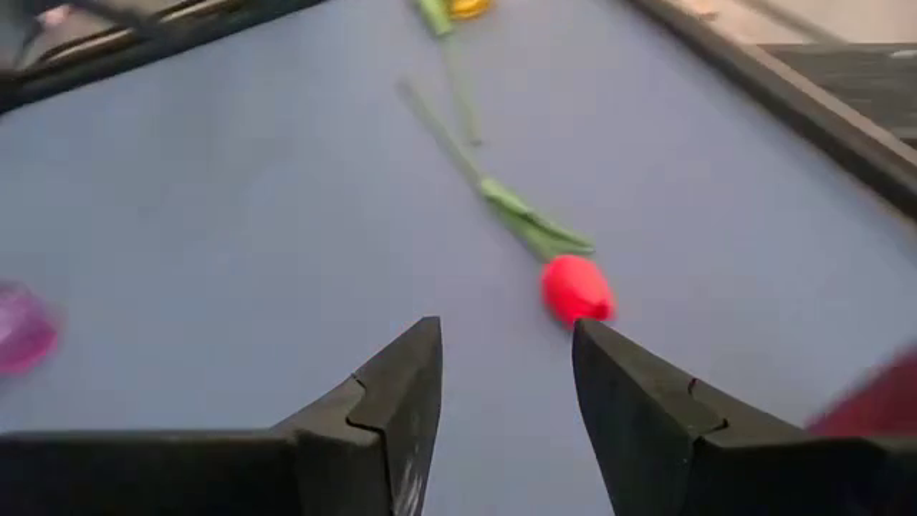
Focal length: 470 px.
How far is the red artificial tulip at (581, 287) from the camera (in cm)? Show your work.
True size: about 3.8 cm
Edges: (543, 295), (606, 282)
Apparent size = sqrt((606 - 543)^2 + (295 - 282)^2) = 64 px
Depth = focal length * true size / apparent size = 470 * 3.8 / 64 = 27.9 cm
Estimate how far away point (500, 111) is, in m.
0.42
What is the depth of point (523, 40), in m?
0.49
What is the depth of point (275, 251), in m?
0.37
